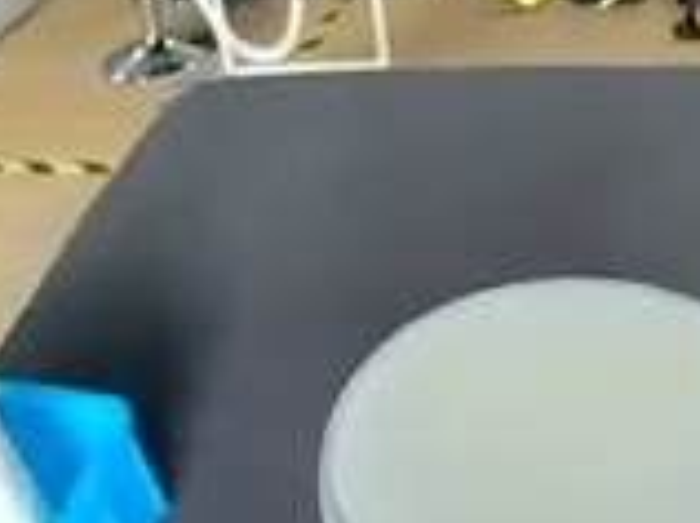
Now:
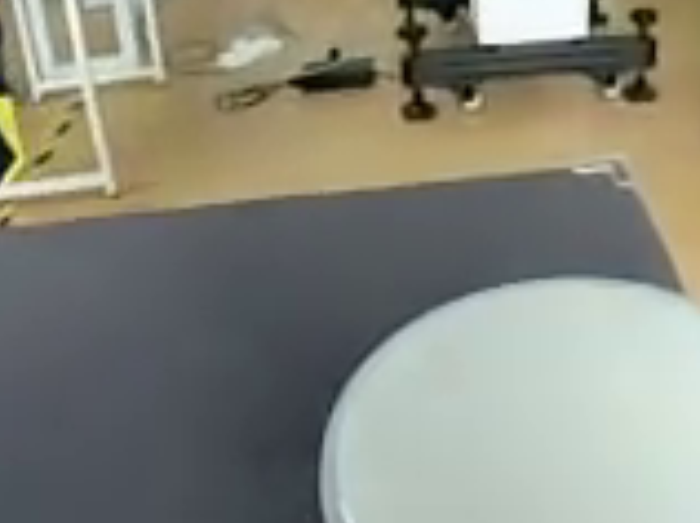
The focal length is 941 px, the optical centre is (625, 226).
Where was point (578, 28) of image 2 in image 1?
out of view
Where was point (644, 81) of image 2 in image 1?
out of view
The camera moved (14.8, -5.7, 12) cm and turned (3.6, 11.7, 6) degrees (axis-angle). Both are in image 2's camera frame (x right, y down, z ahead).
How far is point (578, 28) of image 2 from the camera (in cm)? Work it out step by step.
Match in image 1: out of view, so can't triangulate
Depth ≈ 242.2 cm
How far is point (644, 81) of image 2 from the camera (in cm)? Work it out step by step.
Match in image 1: out of view, so can't triangulate
Depth ≈ 255.3 cm
